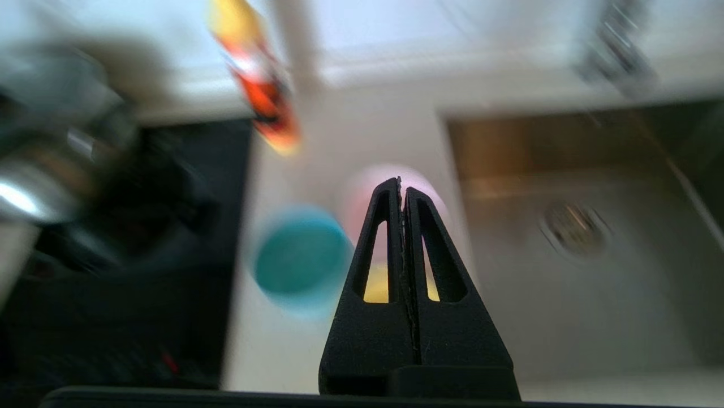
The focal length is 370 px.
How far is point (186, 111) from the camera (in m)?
0.626
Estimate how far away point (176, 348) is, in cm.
41.5
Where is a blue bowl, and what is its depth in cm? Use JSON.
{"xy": [300, 258], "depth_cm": 45.3}
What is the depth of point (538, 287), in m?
0.617
